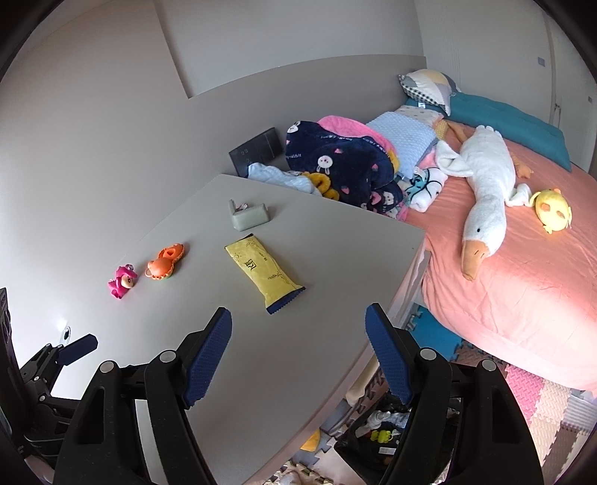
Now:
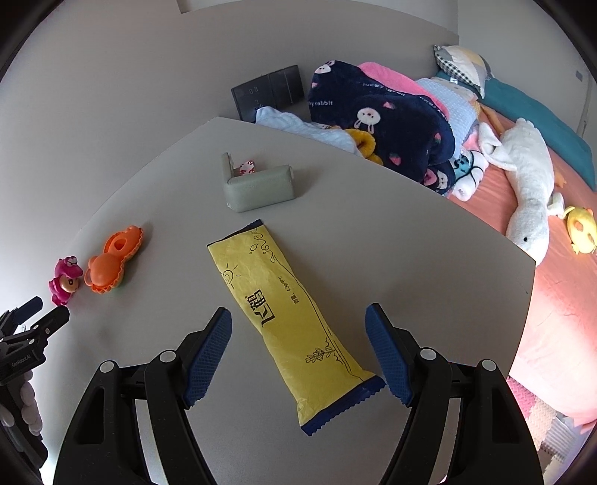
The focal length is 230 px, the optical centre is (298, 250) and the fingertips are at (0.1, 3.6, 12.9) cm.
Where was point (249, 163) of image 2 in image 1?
[244, 204]
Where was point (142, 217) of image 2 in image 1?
[182, 239]
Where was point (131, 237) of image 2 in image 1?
[177, 249]
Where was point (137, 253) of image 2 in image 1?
[181, 258]
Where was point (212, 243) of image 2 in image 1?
[227, 245]
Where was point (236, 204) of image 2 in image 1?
[238, 226]
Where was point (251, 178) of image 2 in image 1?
[244, 212]
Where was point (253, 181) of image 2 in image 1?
[245, 213]
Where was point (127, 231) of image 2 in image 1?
[173, 246]
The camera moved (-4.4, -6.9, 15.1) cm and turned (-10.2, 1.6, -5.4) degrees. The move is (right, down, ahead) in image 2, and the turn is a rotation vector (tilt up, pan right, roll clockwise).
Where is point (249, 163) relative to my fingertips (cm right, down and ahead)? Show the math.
Same point in image 1: (244, 204)
Lens distortion: too large to triangulate
Depth ≈ 21.1 cm
Right of the camera ≈ -4.8 cm
Down from the camera ≈ -8.6 cm
From the fingertips = (right, down, depth) - fingertips = (-4.8, -8.6, 21.1) - (0.1, 3.6, 12.9) = (-4.9, -12.2, 8.2) cm
If I closed now, would that point be between the fingertips? no
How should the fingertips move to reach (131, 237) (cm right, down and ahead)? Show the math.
Same point in image 1: (177, 249)
Lens distortion: significant, but it mostly cancels in the depth
Without the rotation = (177, 249) rotated by (10.2, -1.6, 5.4) degrees = (169, 195)
Shift in y = 195 - 237 = -42 px
Pixels from centre = 195 - 250 = -55 px
Depth = (focal length × move down - pixels from centre × move ahead) / shift = (230 × (-6.9) - (-55) × 15.1) / (-42) = (-1587 - (-830.5)) / (-42) = -756.5 / (-42) = 18.0 cm
Right of the camera ≈ -16.3 cm
Down from the camera ≈ -1.3 cm
From the fingertips = (right, down, depth) - fingertips = (-16.3, -1.3, 18.0) - (0.1, 3.6, 12.9) = (-16.4, -4.9, 5.1) cm
If I closed now, would that point be between the fingertips? no
